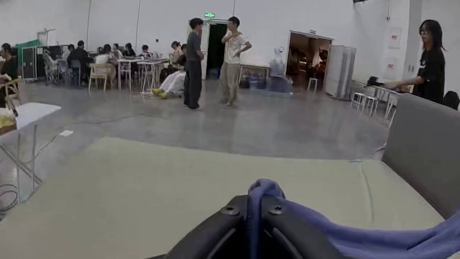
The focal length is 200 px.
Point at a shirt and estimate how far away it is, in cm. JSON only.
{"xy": [235, 42], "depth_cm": 356.1}
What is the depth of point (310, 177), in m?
1.006
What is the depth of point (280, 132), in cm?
301.7
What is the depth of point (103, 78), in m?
4.180
